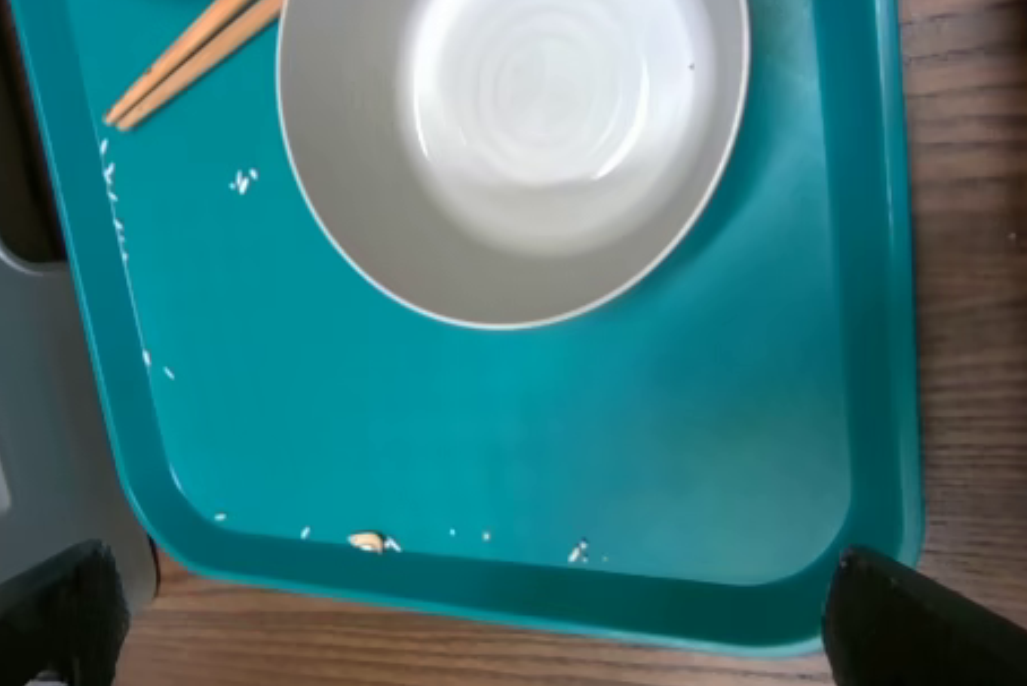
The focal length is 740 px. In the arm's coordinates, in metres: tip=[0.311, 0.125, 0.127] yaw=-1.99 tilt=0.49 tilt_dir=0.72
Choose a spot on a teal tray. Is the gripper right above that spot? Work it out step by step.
Teal tray: at (682, 429)
Spot straight below the gripper: (673, 341)
Gap right in the image ≈ 0.004 m
Gap up in the image ≈ -0.027 m
Image right, in the arm's axes = (cos(yaw), sin(yaw)) = (cos(-1.99), sin(-1.99)) = (-0.407, -0.913)
Image up, in the arm's axes = (-sin(yaw), cos(yaw)) = (0.913, -0.407)
Move = gap right · image right + gap up · image up = 0.004 · (-0.407, -0.913) + (-0.027) · (0.913, -0.407) = (-0.026, 0.007) m
Goal = tip + move = (0.311, 0.125) + (-0.026, 0.007) = (0.285, 0.132) m
Length of the move = √((-0.026)² + 0.007²) = 0.027 m
Lined up (within 0.02 m)? 0.027 ≥ 0.02, so no
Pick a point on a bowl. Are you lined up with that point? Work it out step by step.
Bowl: at (514, 46)
Spot straight below the gripper: (673, 341)
Gap right in the image ≈ -0.050 m
Gap up in the image ≈ 0.083 m
Image right, in the arm's axes = (cos(yaw), sin(yaw)) = (cos(-1.99), sin(-1.99)) = (-0.407, -0.913)
Image up, in the arm's axes = (-sin(yaw), cos(yaw)) = (0.913, -0.407)
Move = gap right · image right + gap up · image up = -0.050 · (-0.407, -0.913) + 0.083 · (0.913, -0.407) = (0.096, 0.012) m
Goal = tip + move = (0.311, 0.125) + (0.096, 0.012) = (0.407, 0.137) m
Length of the move = √(0.096² + 0.012²) = 0.097 m
Lined up (within 0.02 m)? 0.097 ≥ 0.02, so no
